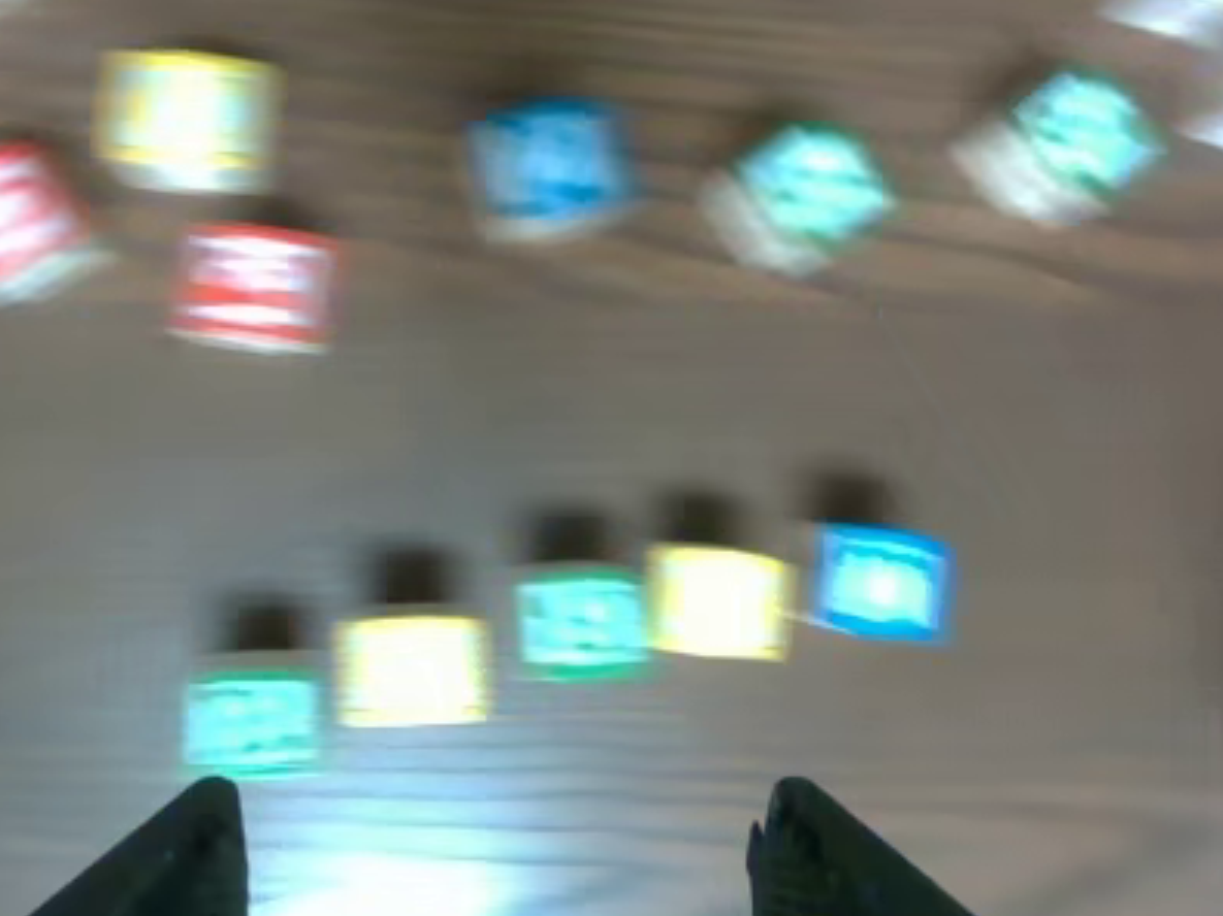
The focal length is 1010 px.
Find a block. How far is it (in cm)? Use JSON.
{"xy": [187, 97], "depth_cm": 26.8}
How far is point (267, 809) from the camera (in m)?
0.305
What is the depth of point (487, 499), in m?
0.310
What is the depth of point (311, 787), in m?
0.306
